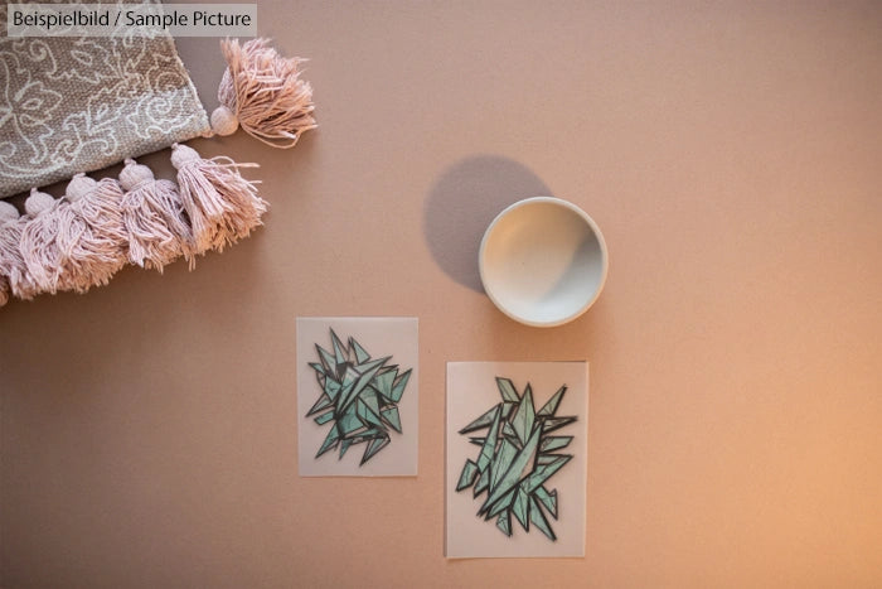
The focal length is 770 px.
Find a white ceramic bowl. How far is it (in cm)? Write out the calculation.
Position in the image: (543, 261)
Endpoints: (526, 199), (560, 324)
Span in the image = √((560 - 526)² + (324 - 199)²) = 130 px
Actual span ≈ 9.5 cm
Depth = focal length · actual span / span in the image = 770 · 9.5 / 130 = 56.3 cm
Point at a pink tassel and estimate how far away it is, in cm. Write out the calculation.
Position in the image: (96, 233)
Endpoints: (85, 291), (102, 179)
Span in the image = √((102 - 85)² + (291 - 179)²) = 113 px
Actual span ≈ 8.1 cm
Depth = focal length · actual span / span in the image = 770 · 8.1 / 113 = 55.2 cm
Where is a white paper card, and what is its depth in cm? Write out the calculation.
Position in the image: (515, 458)
Endpoints: (513, 556), (521, 362)
Span in the image = √((521 - 513)² + (556 - 362)²) = 194 px
Actual span ≈ 14.9 cm
Depth = focal length · actual span / span in the image = 770 · 14.9 / 194 = 59.1 cm
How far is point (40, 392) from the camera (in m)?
0.585
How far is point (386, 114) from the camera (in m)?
0.572
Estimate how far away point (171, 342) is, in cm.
58.1
